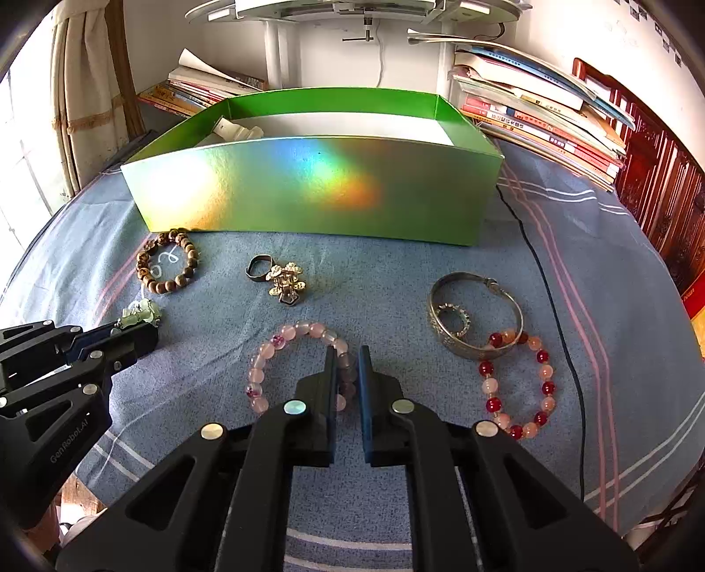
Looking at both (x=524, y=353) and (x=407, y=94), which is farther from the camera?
(x=407, y=94)

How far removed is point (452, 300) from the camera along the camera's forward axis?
153 mm

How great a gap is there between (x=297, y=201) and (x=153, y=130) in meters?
0.572

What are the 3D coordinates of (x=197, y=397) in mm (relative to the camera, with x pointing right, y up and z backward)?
(-77, -57, -114)

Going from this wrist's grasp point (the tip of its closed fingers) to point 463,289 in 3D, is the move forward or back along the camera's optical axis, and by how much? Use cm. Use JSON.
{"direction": "forward", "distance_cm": 2.9}

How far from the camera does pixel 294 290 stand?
152 mm

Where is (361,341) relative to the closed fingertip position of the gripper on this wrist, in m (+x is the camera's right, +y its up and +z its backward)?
(0.006, 0.008, -0.008)

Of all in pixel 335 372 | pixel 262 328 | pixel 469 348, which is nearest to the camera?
pixel 335 372

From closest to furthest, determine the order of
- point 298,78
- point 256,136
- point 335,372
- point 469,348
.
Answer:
point 335,372 → point 469,348 → point 256,136 → point 298,78

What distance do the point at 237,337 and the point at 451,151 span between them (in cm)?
15.6

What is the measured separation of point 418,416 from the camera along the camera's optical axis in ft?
0.233

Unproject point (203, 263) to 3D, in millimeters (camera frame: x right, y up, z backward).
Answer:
(-103, 16, -174)

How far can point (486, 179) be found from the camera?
0.452ft

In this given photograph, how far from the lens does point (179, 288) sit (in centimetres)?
16.0

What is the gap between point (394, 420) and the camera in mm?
73

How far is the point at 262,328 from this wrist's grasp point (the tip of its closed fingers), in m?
0.051

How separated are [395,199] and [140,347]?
0.573 ft

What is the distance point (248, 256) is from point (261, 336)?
6.5 cm

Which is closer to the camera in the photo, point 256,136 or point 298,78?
point 256,136

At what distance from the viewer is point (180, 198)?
166 millimetres

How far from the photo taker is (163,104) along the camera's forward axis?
38.1 centimetres

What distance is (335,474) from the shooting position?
0.312 ft

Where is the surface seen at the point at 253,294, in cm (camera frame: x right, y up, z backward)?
(-5.7, -0.5, -15.6)

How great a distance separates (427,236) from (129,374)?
0.700ft

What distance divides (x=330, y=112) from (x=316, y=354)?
28.9 centimetres

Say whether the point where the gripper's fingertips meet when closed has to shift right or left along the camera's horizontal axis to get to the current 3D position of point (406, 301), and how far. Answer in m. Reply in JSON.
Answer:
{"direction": "right", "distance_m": 0.032}
